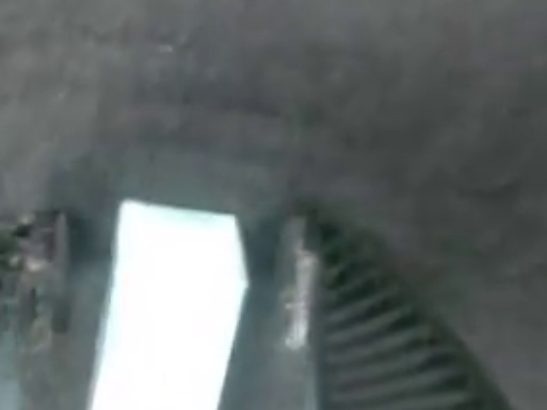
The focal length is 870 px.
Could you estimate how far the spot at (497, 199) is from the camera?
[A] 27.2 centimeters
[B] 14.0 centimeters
[B] 14.0 centimeters
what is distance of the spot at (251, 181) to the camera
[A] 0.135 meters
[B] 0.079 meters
[A] 0.135 meters
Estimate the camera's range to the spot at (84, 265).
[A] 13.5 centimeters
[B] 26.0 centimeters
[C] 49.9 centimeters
[A] 13.5 centimeters
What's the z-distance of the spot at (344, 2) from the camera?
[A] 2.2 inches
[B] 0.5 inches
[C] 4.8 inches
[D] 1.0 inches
[C] 4.8 inches
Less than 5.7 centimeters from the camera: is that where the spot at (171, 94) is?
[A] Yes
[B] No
[B] No
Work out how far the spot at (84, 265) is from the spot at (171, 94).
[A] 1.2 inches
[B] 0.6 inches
[A] 1.2 inches
